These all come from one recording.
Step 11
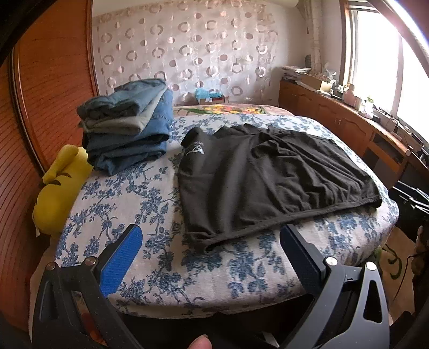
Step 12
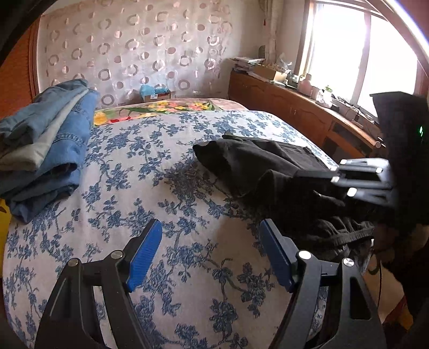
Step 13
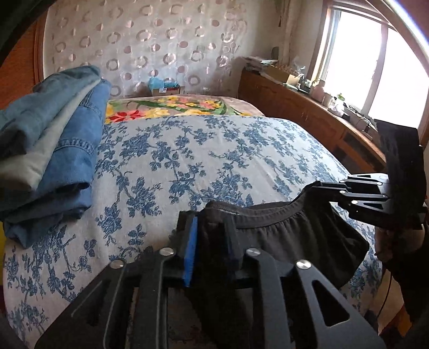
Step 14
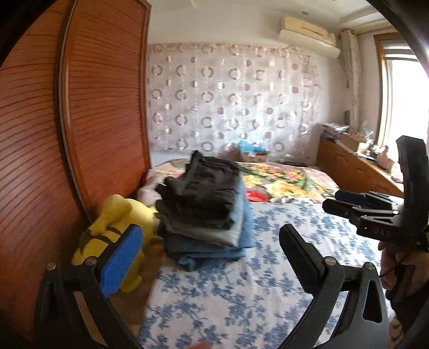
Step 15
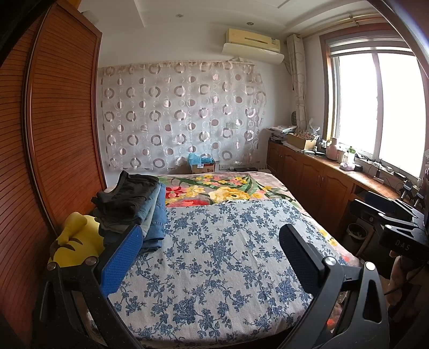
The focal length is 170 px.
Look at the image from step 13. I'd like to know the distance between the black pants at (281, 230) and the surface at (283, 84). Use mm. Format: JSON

{"estimate_mm": 1703}

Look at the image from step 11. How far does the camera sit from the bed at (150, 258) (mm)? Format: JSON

{"estimate_mm": 163}

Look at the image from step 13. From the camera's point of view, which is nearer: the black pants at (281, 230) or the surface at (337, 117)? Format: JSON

{"estimate": "black pants at (281, 230)"}

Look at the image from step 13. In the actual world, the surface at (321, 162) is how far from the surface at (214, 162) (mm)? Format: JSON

{"estimate_mm": 255}

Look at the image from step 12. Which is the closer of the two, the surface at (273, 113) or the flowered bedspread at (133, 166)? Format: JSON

{"estimate": "flowered bedspread at (133, 166)"}

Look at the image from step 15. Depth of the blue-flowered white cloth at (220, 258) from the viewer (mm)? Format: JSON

{"estimate_mm": 388}

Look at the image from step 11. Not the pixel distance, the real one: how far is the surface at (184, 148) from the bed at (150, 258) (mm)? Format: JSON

{"estimate_mm": 226}

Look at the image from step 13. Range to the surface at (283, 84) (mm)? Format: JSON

{"estimate_mm": 1335}

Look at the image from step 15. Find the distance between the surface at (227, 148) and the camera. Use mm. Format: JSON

{"estimate_mm": 2197}

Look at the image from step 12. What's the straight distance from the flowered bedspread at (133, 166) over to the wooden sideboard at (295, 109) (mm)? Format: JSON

{"estimate_mm": 1475}

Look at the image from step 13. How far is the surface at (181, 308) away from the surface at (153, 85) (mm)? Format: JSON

{"estimate_mm": 1866}

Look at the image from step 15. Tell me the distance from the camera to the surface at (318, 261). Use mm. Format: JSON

{"estimate_mm": 65}

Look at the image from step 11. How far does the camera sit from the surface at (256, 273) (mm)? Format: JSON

{"estimate_mm": 151}

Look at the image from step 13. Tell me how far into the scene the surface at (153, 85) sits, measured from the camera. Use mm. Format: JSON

{"estimate_mm": 1479}

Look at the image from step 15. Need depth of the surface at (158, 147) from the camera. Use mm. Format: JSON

{"estimate_mm": 2054}

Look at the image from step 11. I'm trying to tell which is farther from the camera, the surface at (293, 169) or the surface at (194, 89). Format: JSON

{"estimate": "surface at (194, 89)"}

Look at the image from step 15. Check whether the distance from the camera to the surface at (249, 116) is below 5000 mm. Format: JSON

{"estimate": true}

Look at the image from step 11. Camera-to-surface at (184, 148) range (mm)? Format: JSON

{"estimate_mm": 331}

